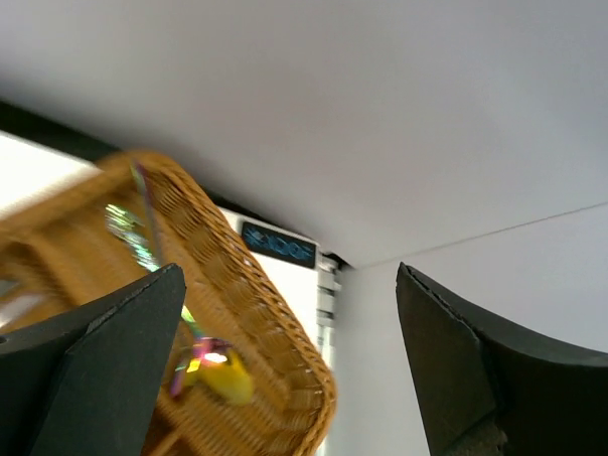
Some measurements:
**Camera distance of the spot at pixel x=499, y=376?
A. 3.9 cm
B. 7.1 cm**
B

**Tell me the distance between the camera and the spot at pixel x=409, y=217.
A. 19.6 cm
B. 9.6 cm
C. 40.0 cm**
C

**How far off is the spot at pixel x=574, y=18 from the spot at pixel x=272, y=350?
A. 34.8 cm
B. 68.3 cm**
A

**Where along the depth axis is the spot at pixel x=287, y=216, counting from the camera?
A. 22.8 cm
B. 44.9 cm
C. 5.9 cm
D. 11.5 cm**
B

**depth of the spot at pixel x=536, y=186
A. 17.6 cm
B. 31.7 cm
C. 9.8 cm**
B

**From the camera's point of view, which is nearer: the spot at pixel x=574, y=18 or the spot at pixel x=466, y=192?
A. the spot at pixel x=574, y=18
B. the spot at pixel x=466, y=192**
A

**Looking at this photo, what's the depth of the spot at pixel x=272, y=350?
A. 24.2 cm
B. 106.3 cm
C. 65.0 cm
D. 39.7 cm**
D

